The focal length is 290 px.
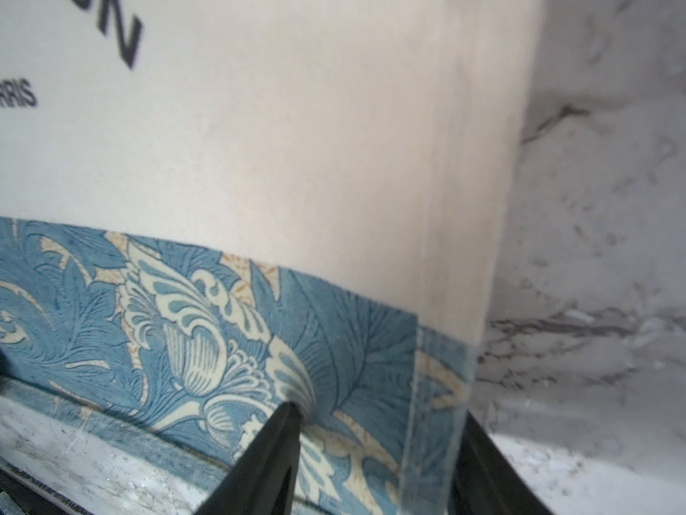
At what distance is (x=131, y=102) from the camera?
7.3 cm

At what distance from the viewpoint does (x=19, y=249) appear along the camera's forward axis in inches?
5.24

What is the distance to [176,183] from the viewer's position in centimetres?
7.7

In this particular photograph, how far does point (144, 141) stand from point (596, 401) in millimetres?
137

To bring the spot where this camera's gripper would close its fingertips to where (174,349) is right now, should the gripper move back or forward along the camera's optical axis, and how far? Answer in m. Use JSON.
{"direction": "forward", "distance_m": 0.024}

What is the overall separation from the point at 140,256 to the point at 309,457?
0.092 m

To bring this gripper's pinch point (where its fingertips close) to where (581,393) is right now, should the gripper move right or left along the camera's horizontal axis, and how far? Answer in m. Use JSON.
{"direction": "right", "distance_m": 0.060}

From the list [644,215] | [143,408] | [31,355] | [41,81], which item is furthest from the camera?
[31,355]

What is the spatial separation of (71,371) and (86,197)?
0.368 ft

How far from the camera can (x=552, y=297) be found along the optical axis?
7.1 centimetres

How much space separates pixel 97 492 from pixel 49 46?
349 millimetres

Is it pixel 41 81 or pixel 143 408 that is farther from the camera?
pixel 143 408

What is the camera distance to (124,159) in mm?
81

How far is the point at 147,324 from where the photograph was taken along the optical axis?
12.0 cm

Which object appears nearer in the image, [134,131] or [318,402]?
[134,131]

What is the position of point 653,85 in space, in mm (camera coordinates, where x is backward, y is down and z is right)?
(-51, -31, 59)

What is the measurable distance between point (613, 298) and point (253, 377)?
4.40 inches

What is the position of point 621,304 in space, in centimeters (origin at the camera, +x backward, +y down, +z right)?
(-6.6, 1.1, 6.8)

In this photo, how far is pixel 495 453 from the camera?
0.068 m

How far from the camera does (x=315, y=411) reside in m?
0.103

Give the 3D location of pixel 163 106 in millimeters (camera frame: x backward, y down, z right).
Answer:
(-69, -32, -41)

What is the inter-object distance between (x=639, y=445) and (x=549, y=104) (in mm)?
90

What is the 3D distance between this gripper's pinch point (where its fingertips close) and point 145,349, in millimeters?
96

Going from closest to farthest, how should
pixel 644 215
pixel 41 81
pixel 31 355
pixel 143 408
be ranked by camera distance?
pixel 644 215 < pixel 41 81 < pixel 143 408 < pixel 31 355

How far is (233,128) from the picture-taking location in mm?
64

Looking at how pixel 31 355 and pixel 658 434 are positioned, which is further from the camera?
pixel 31 355

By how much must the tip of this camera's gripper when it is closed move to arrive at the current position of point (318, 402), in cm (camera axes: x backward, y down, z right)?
(-0.6, -0.3, -1.5)
